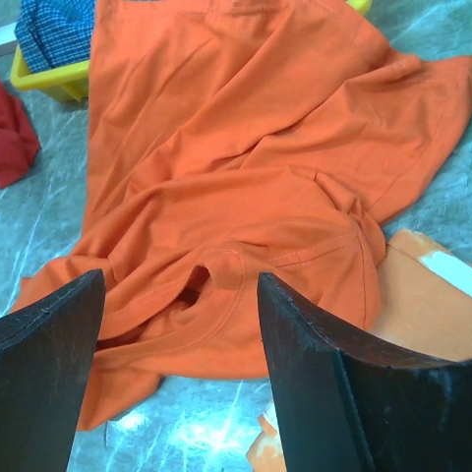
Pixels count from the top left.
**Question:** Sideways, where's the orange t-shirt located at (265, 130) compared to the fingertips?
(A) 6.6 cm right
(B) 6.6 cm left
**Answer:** (A)

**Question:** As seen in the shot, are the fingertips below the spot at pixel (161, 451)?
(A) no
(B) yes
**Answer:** (A)

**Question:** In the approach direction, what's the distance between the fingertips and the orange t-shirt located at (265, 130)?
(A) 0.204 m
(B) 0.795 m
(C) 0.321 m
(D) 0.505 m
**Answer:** (A)

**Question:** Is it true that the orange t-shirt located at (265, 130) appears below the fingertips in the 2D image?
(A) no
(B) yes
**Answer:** (A)

